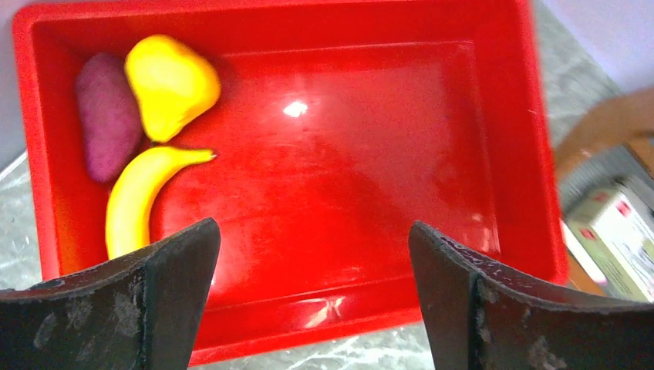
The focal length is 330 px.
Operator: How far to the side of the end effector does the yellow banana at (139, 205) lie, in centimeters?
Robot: 16.2 centimeters left
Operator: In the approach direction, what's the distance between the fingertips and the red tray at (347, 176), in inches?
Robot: 6.0 inches
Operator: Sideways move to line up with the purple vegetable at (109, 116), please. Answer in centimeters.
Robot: 18.2 centimeters left
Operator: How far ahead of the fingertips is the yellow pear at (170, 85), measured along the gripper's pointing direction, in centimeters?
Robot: 15.5 centimeters
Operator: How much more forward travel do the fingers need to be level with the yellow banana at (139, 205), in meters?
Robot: 0.092 meters
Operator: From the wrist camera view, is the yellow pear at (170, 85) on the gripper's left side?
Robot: yes
